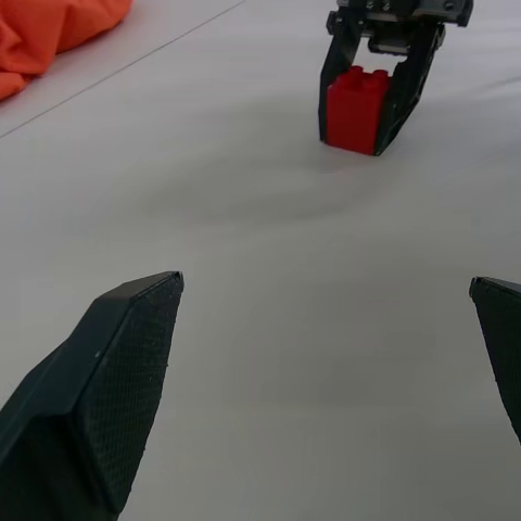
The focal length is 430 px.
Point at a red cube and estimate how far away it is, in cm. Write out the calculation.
Location: (357, 106)
Edge pixels: (343, 149), (362, 69)
Apparent size = sqrt((362 - 343)^2 + (149 - 69)^2) = 82 px
Actual size: about 4.9 cm
Depth = focal length * actual size / apparent size = 430 * 4.9 / 82 = 25.7 cm
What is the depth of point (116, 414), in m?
0.066
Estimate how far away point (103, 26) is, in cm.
44.1
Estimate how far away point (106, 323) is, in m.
0.069
